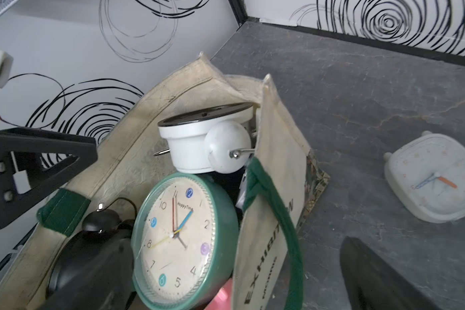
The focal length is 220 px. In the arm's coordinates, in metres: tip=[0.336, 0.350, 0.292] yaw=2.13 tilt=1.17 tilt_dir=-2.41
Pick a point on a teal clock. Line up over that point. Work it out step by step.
Teal clock: pixel (186, 228)
Where the gripper would land: (316, 294)
Offset right in the picture: about -0.103 m
Offset up in the picture: about 0.045 m
Picture right, in the arm's axes = (cos(yaw), sin(yaw)) = (cos(2.13), sin(2.13)) = (-0.531, 0.848)
Picture up, in the arm's axes = (-sin(yaw), cos(yaw)) = (-0.848, -0.531)
Move = offset right * picture right + offset up * picture up = -0.103 * (-0.531, 0.848) + 0.045 * (-0.848, -0.531) = (0.017, -0.111) m
Target = tip + move = (0.336, 0.350) + (0.017, -0.111) = (0.353, 0.239) m
Distance to move = sqrt(0.017^2 + (-0.111)^2) = 0.112 m
Lined up to begin with (within 0.02 m)? 0.112 >= 0.02, so no
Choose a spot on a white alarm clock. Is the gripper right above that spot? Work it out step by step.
White alarm clock: pixel (442, 182)
Where the gripper would land: (316, 294)
Offset right in the picture: about 0.176 m
Offset up in the picture: about 0.100 m
Picture right, in the arm's axes = (cos(yaw), sin(yaw)) = (cos(2.13), sin(2.13)) = (-0.531, 0.848)
Picture up, in the arm's axes = (-sin(yaw), cos(yaw)) = (-0.848, -0.531)
Move = offset right * picture right + offset up * picture up = 0.176 * (-0.531, 0.848) + 0.100 * (-0.848, -0.531) = (-0.178, 0.096) m
Target = tip + move = (0.336, 0.350) + (-0.178, 0.096) = (0.158, 0.446) m
Distance to move = sqrt((-0.178)^2 + 0.096^2) = 0.202 m
Lined up (within 0.02 m)? 0.202 >= 0.02, so no
